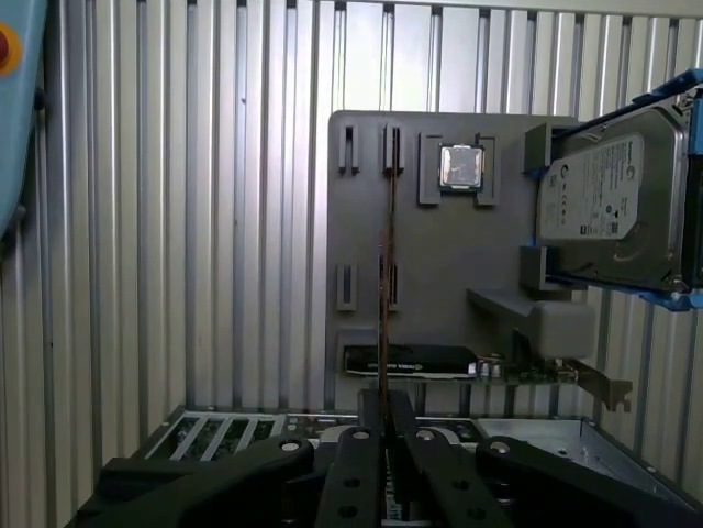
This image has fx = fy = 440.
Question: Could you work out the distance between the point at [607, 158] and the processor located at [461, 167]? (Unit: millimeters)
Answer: Approximately 105mm

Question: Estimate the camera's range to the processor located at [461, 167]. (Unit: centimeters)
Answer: Approximately 33.9cm

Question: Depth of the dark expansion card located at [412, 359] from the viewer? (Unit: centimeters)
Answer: Approximately 29.2cm

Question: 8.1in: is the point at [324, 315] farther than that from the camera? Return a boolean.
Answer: True

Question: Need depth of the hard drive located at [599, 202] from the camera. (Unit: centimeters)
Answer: Approximately 27.1cm

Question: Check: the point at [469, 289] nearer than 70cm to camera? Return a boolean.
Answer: True

